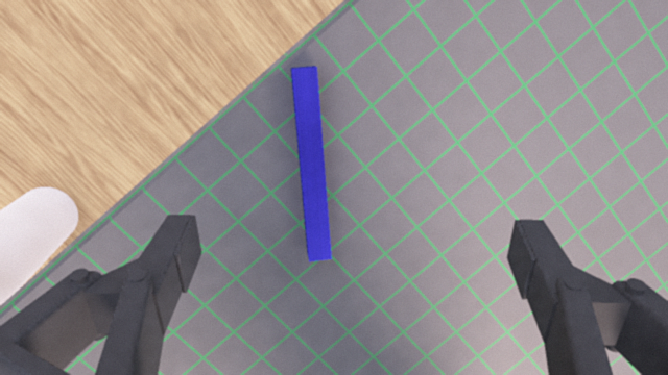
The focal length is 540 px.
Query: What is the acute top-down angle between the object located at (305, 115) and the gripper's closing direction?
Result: Approx. 86 deg
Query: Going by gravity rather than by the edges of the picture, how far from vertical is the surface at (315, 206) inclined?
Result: Approx. 90 deg
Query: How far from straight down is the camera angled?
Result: Approx. 17 deg
